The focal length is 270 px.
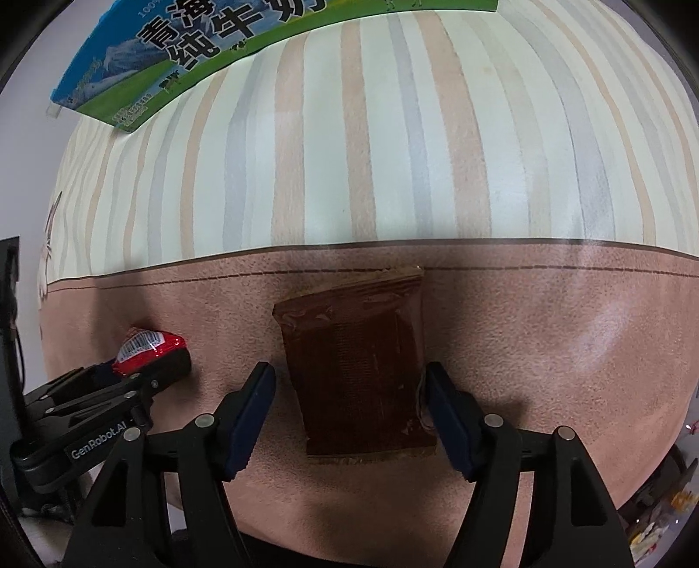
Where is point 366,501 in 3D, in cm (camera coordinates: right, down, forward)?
(1.0, 11.1, 11.4)

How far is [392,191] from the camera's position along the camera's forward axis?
0.303ft

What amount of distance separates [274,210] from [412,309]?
0.068 m

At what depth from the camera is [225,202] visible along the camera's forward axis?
4.37 inches

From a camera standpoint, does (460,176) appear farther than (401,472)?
No

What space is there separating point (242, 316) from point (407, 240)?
0.076m

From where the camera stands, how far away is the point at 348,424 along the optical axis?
0.104 m

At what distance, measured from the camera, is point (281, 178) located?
0.340 feet

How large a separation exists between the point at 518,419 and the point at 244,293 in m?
0.127

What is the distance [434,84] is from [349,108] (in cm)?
3.8

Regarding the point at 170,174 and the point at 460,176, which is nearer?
the point at 460,176

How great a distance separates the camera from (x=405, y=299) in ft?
0.295

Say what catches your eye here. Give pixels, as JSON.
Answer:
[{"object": "green-and-blue milk carton", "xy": [174, 52]}]

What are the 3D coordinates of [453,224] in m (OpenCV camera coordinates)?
(0.037, -0.024, 0.087)

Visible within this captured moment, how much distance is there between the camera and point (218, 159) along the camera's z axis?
0.369 ft

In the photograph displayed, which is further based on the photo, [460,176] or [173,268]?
[173,268]

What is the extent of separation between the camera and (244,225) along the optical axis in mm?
109

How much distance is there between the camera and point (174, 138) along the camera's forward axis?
0.125 metres
